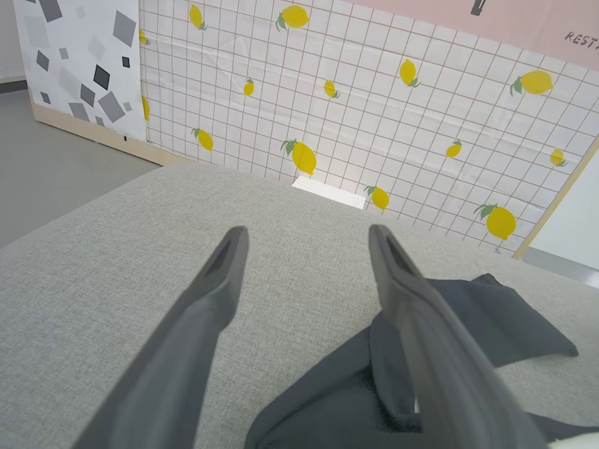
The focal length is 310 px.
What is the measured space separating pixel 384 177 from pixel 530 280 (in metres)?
0.552

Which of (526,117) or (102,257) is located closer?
(102,257)

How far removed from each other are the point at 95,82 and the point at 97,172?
0.983ft

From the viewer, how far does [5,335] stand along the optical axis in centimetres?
18.6

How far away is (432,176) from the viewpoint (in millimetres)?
825

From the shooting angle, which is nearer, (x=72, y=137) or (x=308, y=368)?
(x=308, y=368)

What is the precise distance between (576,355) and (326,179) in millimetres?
722

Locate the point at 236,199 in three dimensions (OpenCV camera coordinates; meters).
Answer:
(-0.077, -0.031, 0.375)

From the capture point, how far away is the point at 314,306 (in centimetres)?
25.6

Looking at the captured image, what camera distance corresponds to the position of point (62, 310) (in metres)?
0.211

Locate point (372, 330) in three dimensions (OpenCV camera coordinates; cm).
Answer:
(5.3, 7.8, 23.0)

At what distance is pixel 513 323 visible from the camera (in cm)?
26.8

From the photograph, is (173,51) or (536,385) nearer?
(536,385)

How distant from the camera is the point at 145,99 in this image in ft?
3.156

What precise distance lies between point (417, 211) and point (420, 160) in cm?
15.3

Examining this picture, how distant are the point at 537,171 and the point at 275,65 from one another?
0.712 m

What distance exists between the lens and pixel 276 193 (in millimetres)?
409

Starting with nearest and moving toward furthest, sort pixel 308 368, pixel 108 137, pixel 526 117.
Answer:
pixel 308 368
pixel 526 117
pixel 108 137

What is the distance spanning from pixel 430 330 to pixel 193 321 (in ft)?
0.181

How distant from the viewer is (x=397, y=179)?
85.8 cm

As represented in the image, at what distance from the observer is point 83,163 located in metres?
1.014

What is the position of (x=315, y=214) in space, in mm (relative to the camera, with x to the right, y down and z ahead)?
(19, -13, 381)

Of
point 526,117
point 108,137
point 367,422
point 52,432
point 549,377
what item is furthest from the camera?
point 108,137
